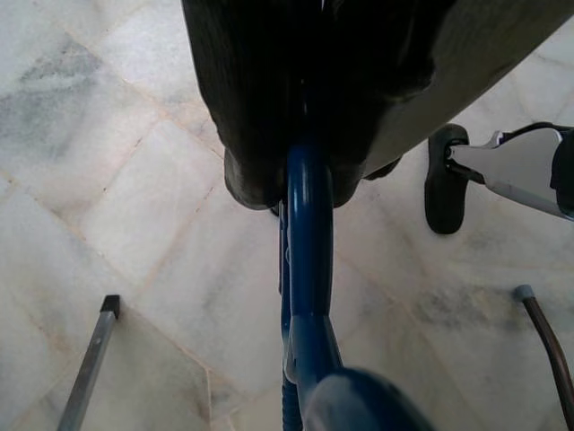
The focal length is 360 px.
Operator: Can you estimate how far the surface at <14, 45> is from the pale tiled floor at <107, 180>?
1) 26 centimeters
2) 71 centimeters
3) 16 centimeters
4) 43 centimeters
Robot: 1
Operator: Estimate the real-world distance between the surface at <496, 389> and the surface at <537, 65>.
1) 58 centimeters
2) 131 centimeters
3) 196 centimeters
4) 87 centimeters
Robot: 1
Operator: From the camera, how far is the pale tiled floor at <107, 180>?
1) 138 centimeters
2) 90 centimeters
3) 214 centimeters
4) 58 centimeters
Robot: 4
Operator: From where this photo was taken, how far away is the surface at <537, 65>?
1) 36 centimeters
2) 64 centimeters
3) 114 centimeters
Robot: 2
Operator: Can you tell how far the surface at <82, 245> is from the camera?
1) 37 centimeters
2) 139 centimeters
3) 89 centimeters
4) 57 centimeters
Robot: 4
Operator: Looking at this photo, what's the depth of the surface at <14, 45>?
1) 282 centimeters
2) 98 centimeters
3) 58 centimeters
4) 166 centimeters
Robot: 3
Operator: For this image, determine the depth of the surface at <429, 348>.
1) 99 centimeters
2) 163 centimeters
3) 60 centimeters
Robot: 3
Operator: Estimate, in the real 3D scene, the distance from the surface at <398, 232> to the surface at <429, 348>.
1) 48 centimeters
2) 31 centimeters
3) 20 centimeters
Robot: 3
